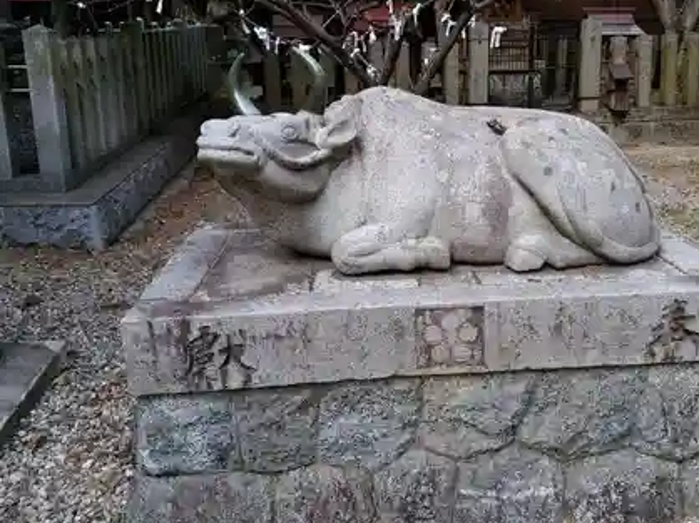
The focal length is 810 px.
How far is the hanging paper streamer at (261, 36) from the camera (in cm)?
510.9
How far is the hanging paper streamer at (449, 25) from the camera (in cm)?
549.2
